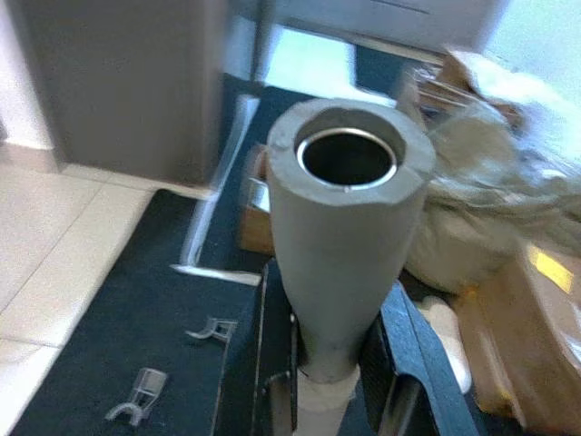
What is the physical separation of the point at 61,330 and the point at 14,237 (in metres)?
0.340

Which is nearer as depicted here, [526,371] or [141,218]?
[526,371]

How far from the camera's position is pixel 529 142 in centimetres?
106.6

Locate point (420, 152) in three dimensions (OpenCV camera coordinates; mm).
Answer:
(23, -11, 65)

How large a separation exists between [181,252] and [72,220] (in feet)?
1.130

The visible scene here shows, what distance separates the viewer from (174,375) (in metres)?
0.821

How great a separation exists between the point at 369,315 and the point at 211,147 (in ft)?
3.729

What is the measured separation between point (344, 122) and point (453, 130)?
1.022 m

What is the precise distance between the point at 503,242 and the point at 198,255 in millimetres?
818

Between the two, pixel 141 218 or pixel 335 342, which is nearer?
pixel 335 342

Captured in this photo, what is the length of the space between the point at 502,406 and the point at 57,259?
1168 mm

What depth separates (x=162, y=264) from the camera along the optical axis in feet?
3.369

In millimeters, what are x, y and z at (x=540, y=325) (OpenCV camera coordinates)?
(532, 242, 775)

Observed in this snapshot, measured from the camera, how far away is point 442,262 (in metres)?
1.011

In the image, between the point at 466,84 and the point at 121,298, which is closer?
the point at 121,298

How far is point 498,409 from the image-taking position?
847 mm

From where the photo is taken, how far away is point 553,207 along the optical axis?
2.885 ft

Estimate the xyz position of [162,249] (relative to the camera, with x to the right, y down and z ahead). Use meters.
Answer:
(-0.368, 0.109, 1.063)

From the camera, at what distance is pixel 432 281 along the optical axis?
42.04 inches

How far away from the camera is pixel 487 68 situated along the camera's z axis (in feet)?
4.222

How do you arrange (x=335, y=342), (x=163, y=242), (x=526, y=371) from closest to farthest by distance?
(x=335, y=342), (x=526, y=371), (x=163, y=242)

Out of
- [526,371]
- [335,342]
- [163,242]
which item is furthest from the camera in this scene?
[163,242]

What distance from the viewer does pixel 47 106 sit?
1.106 m
